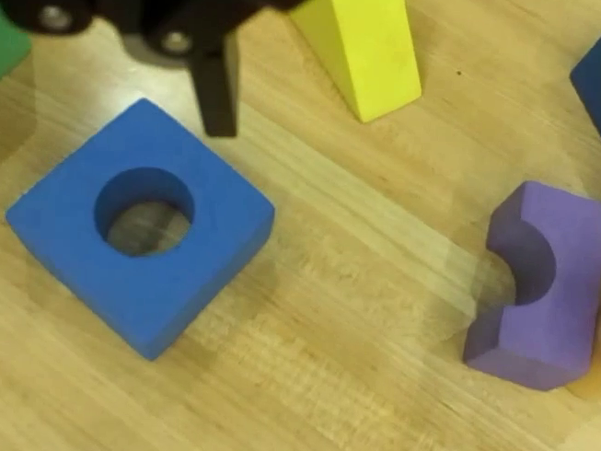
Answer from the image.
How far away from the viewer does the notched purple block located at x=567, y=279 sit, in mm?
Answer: The estimated depth of the notched purple block located at x=567, y=279 from the camera is 210 mm.
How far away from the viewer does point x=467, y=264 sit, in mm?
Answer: The estimated depth of point x=467, y=264 from the camera is 243 mm.
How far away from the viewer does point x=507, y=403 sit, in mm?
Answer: The estimated depth of point x=507, y=403 from the camera is 228 mm.
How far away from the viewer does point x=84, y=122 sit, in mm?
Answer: The estimated depth of point x=84, y=122 from the camera is 243 mm.
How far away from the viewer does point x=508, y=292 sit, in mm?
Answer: The estimated depth of point x=508, y=292 from the camera is 240 mm.
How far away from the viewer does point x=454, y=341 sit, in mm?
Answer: The estimated depth of point x=454, y=341 from the camera is 233 mm.
